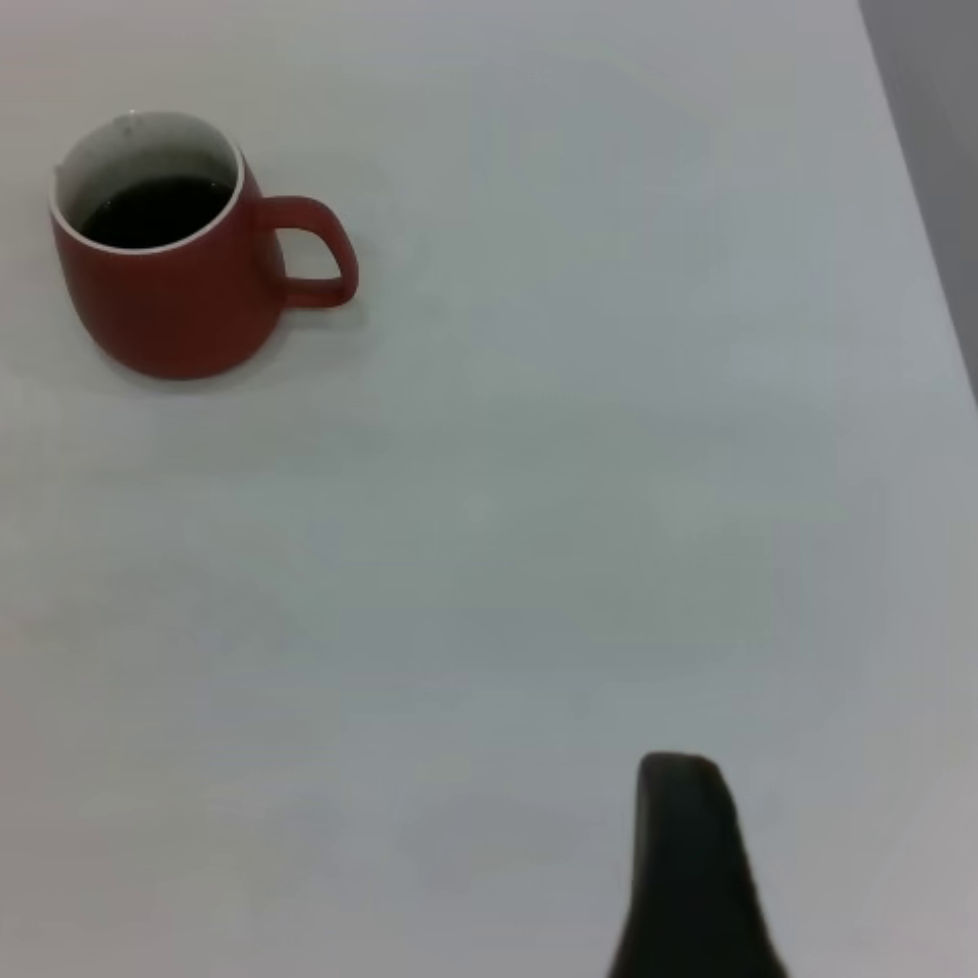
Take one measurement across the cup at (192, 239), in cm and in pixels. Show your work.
Actual span ≈ 11.7 cm
Endpoints: (121, 117), (256, 350)
Span in the image = √((256 - 121)² + (350 - 117)²) = 269 px
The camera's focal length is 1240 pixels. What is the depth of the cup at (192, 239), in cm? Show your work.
Depth = focal length × actual span / span in the image = 1240 × 11.7 / 269 = 53.9 cm
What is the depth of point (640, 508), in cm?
55.3
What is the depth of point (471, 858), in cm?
47.3
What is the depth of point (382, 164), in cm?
65.0
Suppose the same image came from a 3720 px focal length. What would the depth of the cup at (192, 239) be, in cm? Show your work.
Depth = focal length × actual span / span in the image = 3720 × 11.7 / 269 = 161.8 cm
